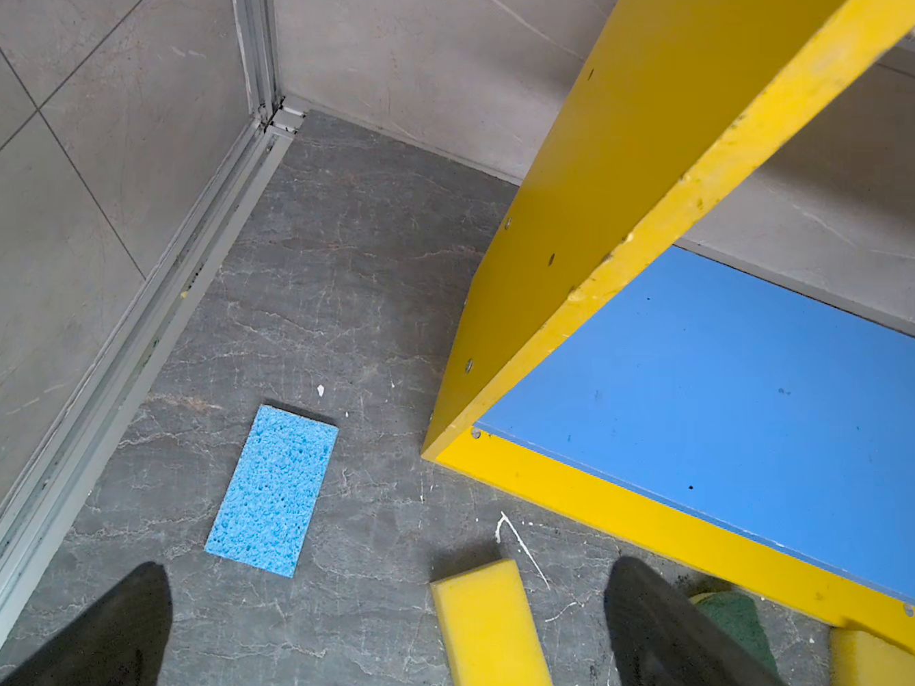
**Question:** In a y-up frame laid over the photo, is the y component of the offset vector from the yellow sponge located at (489, 632) toward the blue sponge located at (266, 510) positive or negative?
**Answer:** positive

**Question:** Is the horizontal gap from the blue sponge located at (266, 510) to the left edge bigger than half the image width?
**Answer:** no

**Question:** Counting pixel columns from the left edge, does the yellow sponge located at (489, 632) sit in a lower-numbered column than the blue sponge located at (266, 510)?
**Answer:** no

**Question:** If this photo were flipped upside down, would the yellow sponge located at (489, 632) appear above the blue sponge located at (266, 510)?
**Answer:** yes

